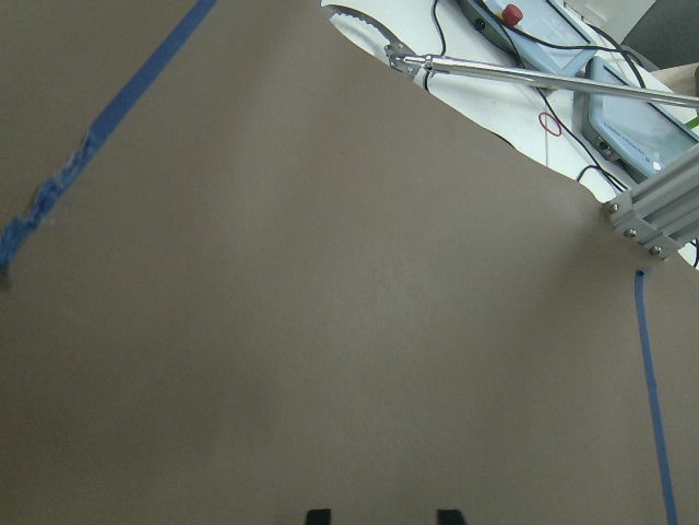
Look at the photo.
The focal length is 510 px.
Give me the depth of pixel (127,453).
19.6 cm.

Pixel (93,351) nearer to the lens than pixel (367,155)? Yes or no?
Yes.

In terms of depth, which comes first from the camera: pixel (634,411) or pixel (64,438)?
Pixel (64,438).

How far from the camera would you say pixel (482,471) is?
26.7 cm.

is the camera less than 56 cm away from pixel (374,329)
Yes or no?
Yes.

